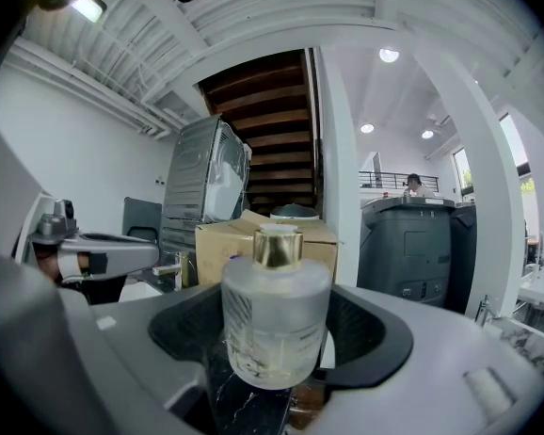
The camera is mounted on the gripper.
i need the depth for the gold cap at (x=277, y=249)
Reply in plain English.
7 centimeters.

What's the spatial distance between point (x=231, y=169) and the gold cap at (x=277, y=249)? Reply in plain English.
About 114 centimeters.

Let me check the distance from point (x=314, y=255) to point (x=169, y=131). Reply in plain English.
approx 269 centimeters

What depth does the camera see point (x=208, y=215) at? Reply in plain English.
Maybe 91 centimeters.

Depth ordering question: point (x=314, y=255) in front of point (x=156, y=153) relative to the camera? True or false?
True.

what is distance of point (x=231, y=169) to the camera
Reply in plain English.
Close to 109 centimeters.

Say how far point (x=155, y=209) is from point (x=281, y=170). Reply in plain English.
Estimated: 216 centimeters.

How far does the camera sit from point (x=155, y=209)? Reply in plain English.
200 centimeters.

